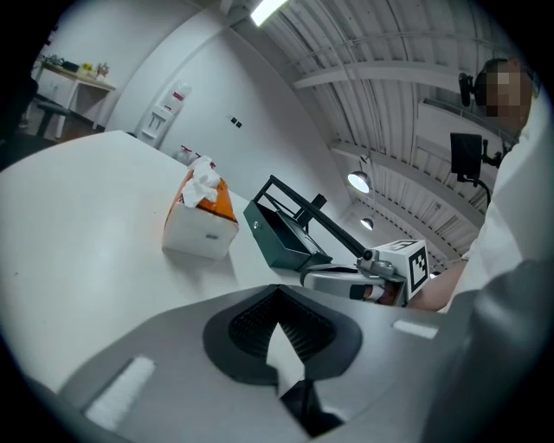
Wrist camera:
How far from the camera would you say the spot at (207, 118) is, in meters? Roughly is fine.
about 1.66 m

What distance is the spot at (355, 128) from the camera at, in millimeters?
about 2315 mm

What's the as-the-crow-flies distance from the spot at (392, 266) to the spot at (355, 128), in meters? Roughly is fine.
about 3.44 m

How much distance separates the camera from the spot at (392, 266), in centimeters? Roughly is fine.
about 14 cm

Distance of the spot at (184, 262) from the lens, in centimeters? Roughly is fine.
about 15 cm

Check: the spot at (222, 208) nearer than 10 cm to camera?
no

